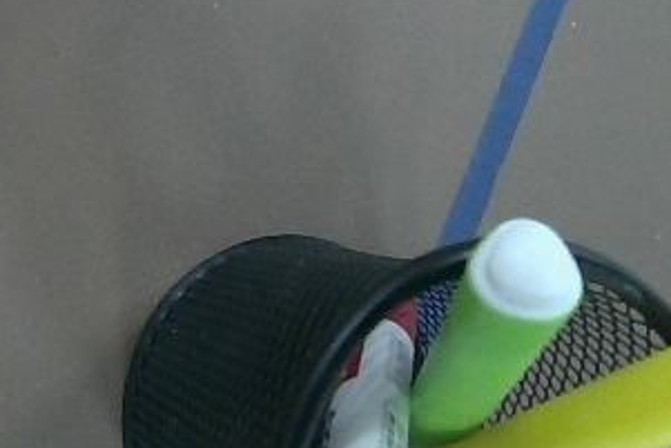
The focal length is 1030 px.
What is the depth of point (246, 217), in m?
0.26
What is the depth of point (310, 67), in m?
0.27
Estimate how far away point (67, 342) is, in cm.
23.8
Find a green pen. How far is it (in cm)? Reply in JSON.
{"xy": [522, 288], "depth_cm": 14.9}
